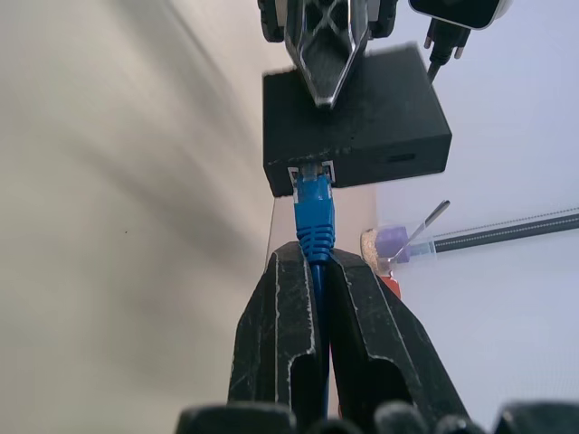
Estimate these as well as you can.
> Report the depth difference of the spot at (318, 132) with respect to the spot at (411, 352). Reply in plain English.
The depth gap between the spot at (411, 352) and the farther spot at (318, 132) is 5.7 cm.
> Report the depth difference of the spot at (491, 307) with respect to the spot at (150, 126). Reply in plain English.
The depth gap between the spot at (150, 126) and the farther spot at (491, 307) is 49.1 cm.
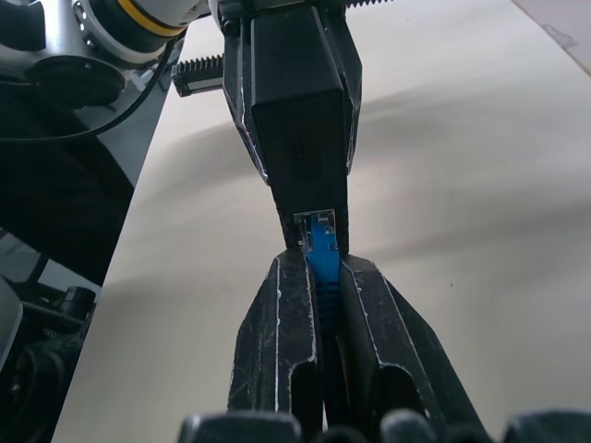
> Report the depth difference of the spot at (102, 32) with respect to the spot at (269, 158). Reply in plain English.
The depth gap between the spot at (269, 158) and the farther spot at (102, 32) is 13.7 cm.
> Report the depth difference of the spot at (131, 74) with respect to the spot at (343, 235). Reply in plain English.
The depth gap between the spot at (343, 235) and the farther spot at (131, 74) is 16.4 cm.
